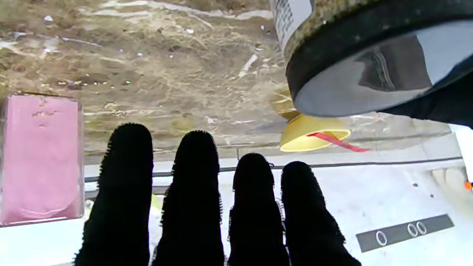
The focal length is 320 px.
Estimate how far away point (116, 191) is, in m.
0.091
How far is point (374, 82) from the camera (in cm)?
13.1
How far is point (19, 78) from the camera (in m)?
0.240
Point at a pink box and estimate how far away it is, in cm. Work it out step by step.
Location: (41, 181)
Edges: (40, 95), (40, 221)
Size in the image = 221 − 95 = 126 px
Physical size ≈ 10.1 cm
Distance = focal length × physical size / size in the image = 320 × 10.1 / 126 = 25.7 cm
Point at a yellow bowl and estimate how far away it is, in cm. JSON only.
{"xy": [305, 125], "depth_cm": 43.3}
